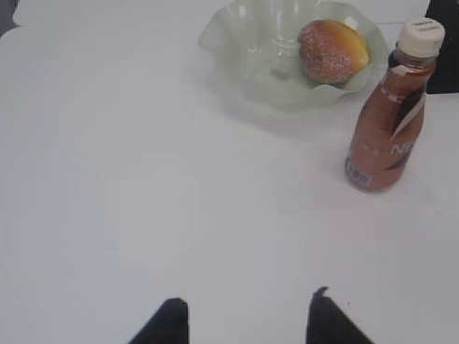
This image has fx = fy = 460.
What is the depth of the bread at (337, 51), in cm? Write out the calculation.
Physical size ~ 7.7 cm
Endpoints: (300, 51), (367, 51)
Apparent size = 367 - 300 = 67 px
Distance = focal length * physical size / apparent size = 460 * 7.7 / 67 = 52.9 cm
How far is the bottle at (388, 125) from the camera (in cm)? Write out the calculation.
Physical size ~ 16.4 cm
Endpoints: (362, 189), (433, 20)
Apparent size = sqrt((433 - 362)**2 + (189 - 20)**2) = 183 px
Distance = focal length * physical size / apparent size = 460 * 16.4 / 183 = 41.2 cm
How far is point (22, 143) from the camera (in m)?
0.500
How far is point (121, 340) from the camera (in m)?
0.365
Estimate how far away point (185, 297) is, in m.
0.389
